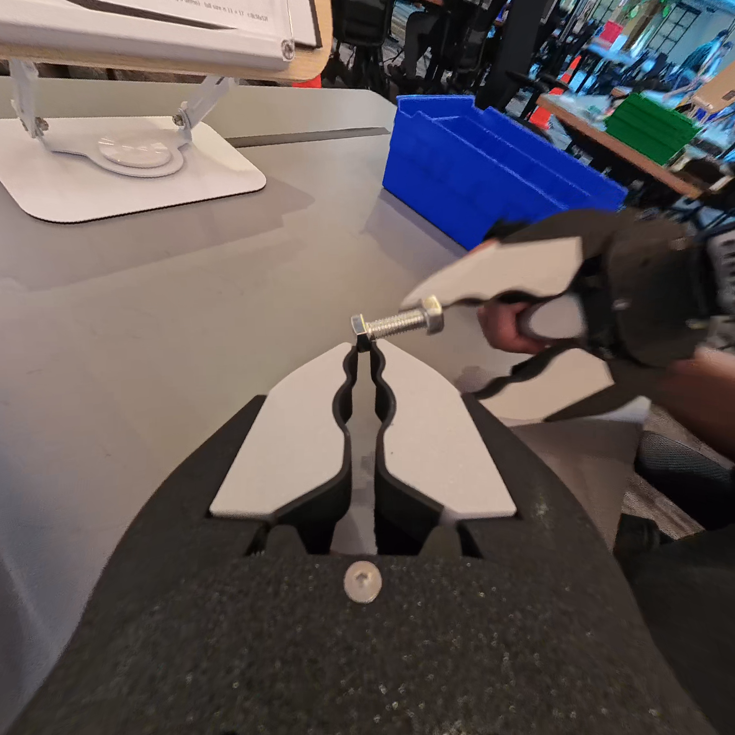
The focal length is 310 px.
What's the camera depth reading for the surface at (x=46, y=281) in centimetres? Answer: 22.5cm
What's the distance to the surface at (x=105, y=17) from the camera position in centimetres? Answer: 18.0cm
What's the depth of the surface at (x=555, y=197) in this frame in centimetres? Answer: 48.0cm
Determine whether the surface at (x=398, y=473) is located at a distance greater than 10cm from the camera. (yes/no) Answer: no
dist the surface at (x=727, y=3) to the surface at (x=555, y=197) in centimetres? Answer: 705.1cm
